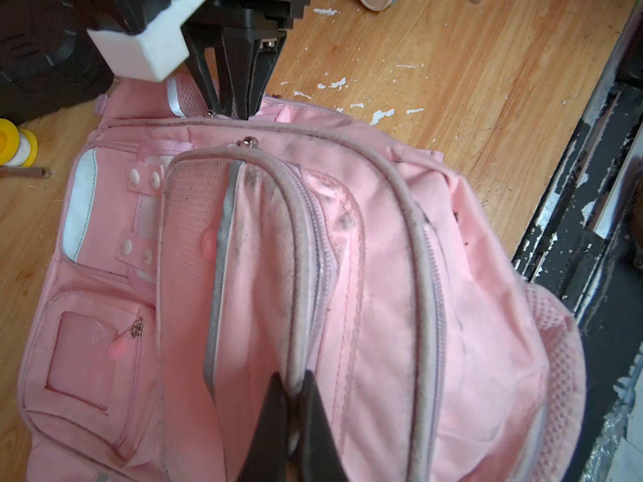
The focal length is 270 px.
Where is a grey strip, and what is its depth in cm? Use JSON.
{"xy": [225, 229], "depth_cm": 11.9}
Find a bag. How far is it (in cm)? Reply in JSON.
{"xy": [289, 308], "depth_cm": 8.8}
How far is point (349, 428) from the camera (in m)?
0.104
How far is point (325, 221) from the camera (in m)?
0.103
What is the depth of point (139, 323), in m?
0.235
